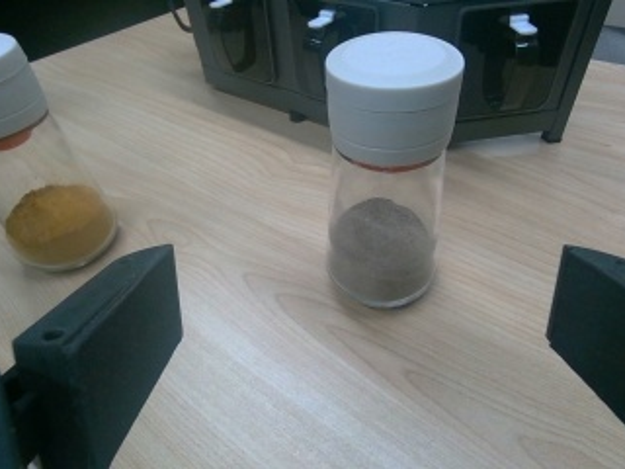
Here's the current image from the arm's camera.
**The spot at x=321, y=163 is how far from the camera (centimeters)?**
Somewhere near 35.4 cm.

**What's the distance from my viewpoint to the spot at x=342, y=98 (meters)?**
0.167 m, roughly.

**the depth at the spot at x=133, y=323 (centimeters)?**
7.4 cm or so.

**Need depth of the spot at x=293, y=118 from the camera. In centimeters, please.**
I'd say 40.3 cm.

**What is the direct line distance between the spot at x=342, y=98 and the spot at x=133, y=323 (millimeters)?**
It's about 123 mm.

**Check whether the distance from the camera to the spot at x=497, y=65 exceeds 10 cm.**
Yep.

